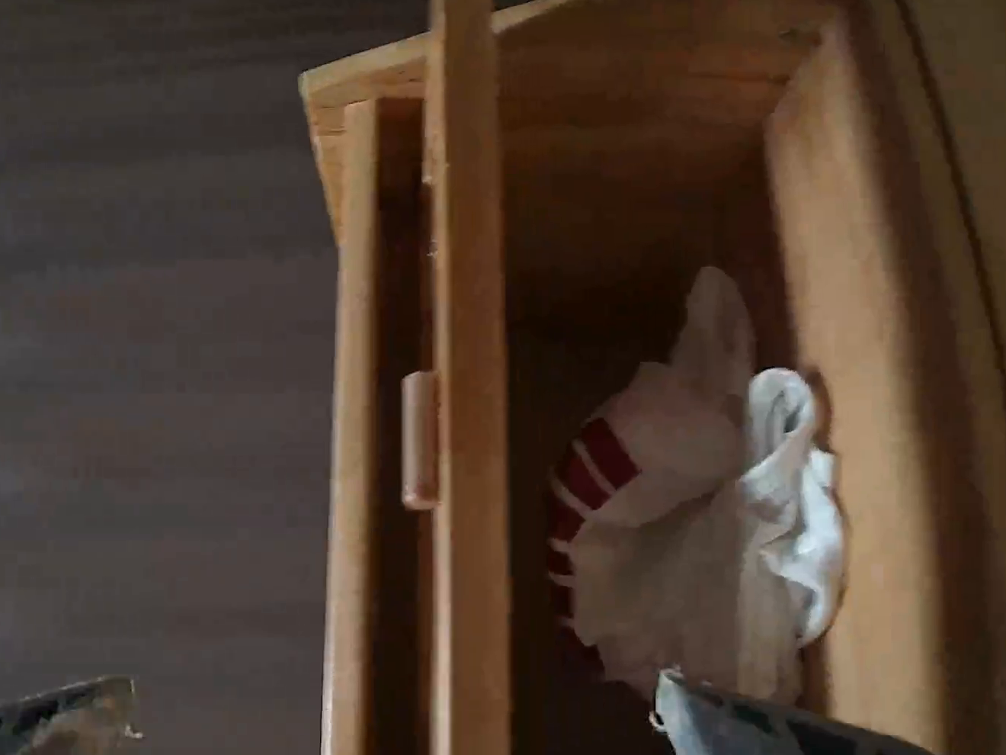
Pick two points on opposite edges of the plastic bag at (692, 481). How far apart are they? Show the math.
Actual span ≈ 12.9 cm
Edges: (553, 475), (832, 488)
Span in the image = sqrt((832 - 553)^2 + (488 - 475)^2) = 279 px
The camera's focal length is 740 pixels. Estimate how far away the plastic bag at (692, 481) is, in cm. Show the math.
Depth = focal length * actual span / span in the image = 740 * 12.9 / 279 = 34.2 cm
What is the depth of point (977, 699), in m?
0.200
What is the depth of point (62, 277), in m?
1.233
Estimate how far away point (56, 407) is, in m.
1.194
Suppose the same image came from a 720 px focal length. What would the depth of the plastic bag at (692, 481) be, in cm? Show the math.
Depth = focal length * actual span / span in the image = 720 * 12.9 / 279 = 33.3 cm
